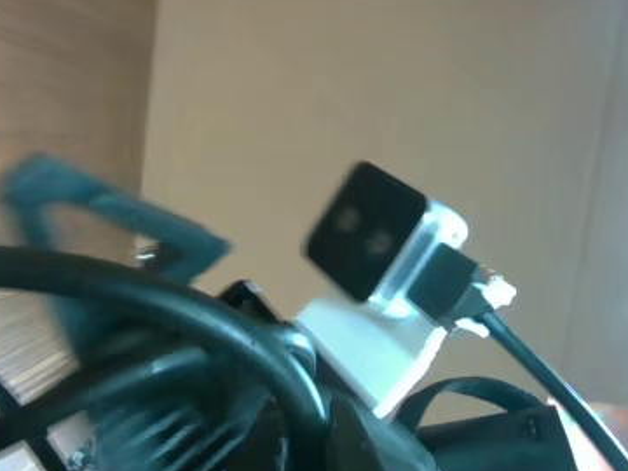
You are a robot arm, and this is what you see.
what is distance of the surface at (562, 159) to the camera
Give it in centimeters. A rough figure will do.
78 cm.
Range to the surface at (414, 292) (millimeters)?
Somewhere near 189 mm.
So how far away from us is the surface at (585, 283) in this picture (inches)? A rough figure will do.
Its depth is about 31 in.
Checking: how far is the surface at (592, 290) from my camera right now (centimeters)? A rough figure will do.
The camera is 80 cm from the surface at (592, 290).
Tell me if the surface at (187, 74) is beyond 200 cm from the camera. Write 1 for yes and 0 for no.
0
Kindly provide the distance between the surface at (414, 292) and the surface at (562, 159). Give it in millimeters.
They're about 676 mm apart.
